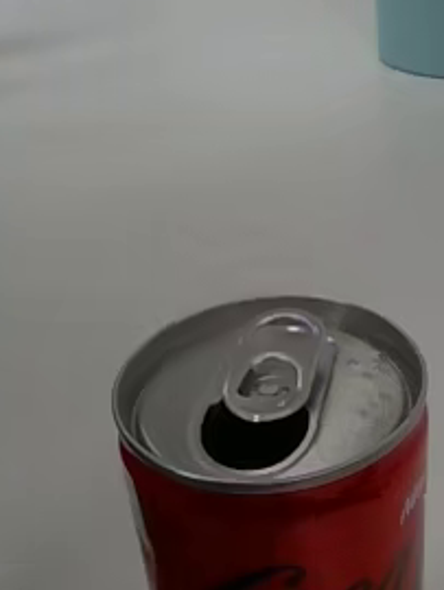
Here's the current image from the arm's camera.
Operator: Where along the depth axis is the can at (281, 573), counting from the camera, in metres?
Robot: 0.13 m, roughly.
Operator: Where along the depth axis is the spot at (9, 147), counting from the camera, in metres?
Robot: 0.56 m, roughly.
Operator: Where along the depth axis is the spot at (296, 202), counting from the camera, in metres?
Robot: 0.45 m, roughly.
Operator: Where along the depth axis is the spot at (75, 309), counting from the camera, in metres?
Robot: 0.38 m, roughly.
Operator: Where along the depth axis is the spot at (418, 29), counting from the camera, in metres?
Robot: 0.59 m, roughly.
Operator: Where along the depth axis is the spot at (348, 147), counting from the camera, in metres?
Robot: 0.51 m, roughly.
